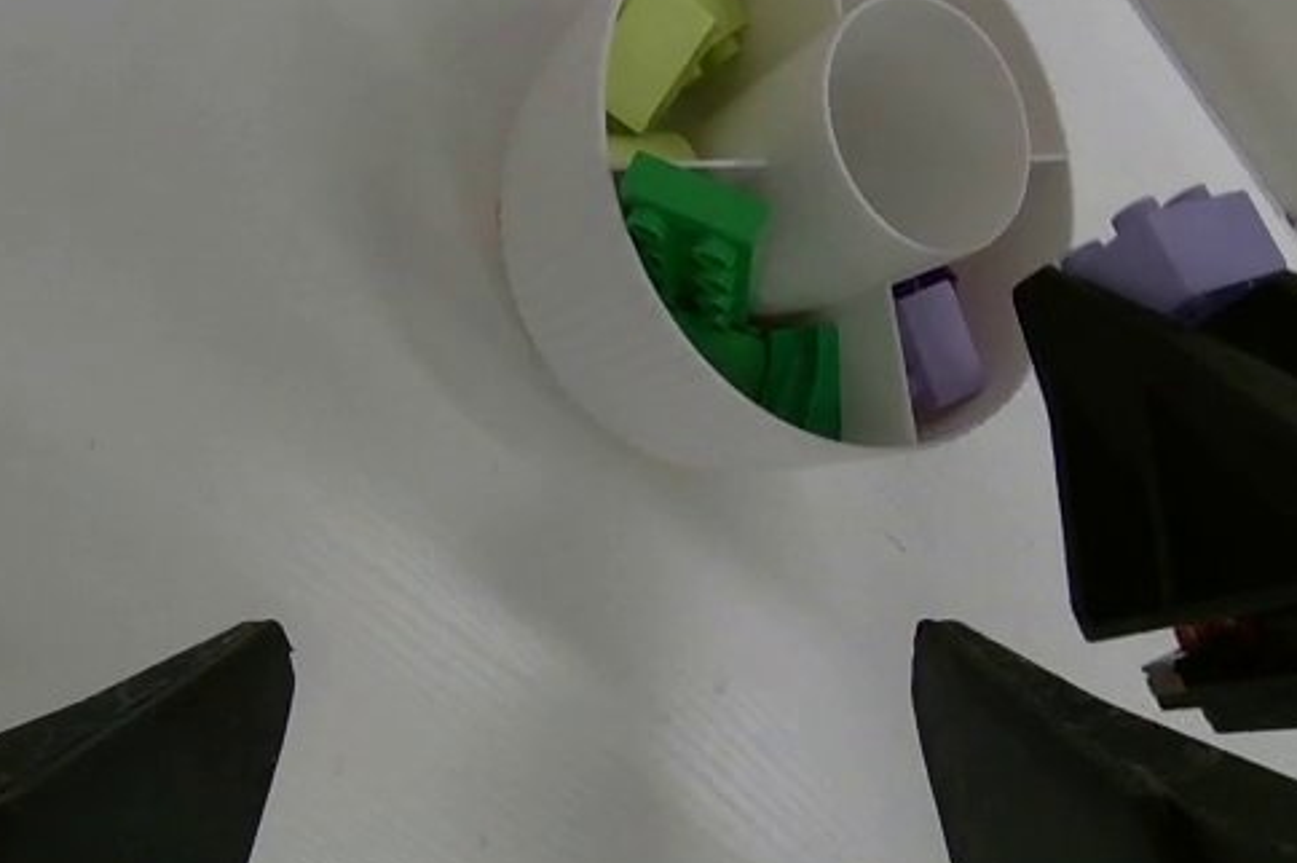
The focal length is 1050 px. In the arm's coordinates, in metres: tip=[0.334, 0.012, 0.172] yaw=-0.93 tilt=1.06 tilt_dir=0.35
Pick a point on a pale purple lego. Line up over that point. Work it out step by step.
Pale purple lego: pixel (1191, 247)
Spot straight below the gripper: (351, 641)
Error right in the picture: about 0.131 m
Error up in the picture: about 0.079 m
Picture right, in the arm's axes = (cos(yaw), sin(yaw)) = (cos(-0.93), sin(-0.93)) = (0.598, -0.802)
Picture up, in the arm's axes = (-sin(yaw), cos(yaw)) = (0.802, 0.598)
Move = error right * picture right + error up * picture up = 0.131 * (0.598, -0.802) + 0.079 * (0.802, 0.598) = (0.142, -0.058) m
Goal = tip + move = (0.334, 0.012) + (0.142, -0.058) = (0.476, -0.046) m
Length of the move = sqrt(0.142^2 + (-0.058)^2) = 0.153 m
Lined up to begin with (within 0.02 m)? 0.153 >= 0.02, so no
